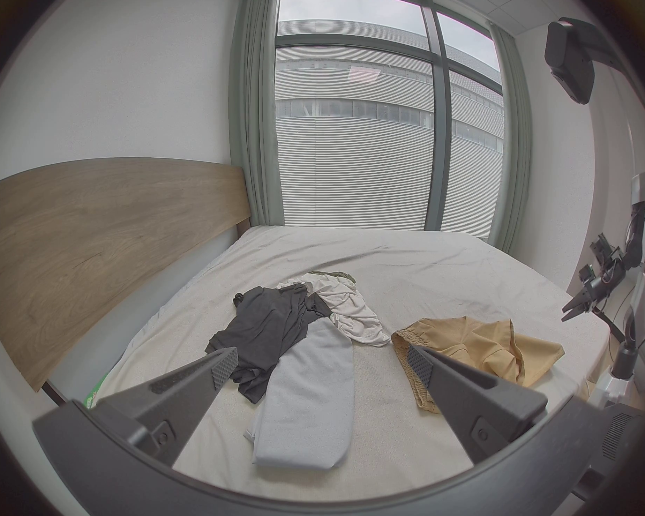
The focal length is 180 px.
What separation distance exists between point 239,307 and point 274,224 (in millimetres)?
1030

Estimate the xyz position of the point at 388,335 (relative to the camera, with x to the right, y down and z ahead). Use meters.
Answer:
(0.171, 0.198, 0.430)

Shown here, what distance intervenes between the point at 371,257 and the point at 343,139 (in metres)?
1.047

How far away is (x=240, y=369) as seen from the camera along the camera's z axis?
0.298m

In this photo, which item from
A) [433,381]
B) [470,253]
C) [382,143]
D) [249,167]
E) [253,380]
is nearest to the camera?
[433,381]

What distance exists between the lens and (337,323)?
0.435m

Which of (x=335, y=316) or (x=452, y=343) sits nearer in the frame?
(x=452, y=343)

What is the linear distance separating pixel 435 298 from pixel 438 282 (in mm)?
122

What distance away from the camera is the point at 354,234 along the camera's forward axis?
4.054 feet

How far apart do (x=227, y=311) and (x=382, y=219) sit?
143.1 cm

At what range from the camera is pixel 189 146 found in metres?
0.680

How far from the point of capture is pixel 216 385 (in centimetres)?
6.4

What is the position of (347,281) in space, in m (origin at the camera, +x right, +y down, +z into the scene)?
(0.085, 0.080, 0.603)

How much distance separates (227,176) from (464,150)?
6.412ft

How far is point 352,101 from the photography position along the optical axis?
117.4 cm

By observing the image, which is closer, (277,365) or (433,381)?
(433,381)

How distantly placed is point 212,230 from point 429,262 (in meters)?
1.116

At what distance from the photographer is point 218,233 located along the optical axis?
0.895 m

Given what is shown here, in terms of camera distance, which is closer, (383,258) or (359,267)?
(359,267)

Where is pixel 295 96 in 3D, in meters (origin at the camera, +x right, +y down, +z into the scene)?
(-0.210, -1.299, 1.146)

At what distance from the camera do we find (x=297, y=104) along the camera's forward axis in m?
1.174

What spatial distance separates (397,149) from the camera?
4.357 ft

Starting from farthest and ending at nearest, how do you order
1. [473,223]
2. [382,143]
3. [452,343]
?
1. [473,223]
2. [382,143]
3. [452,343]
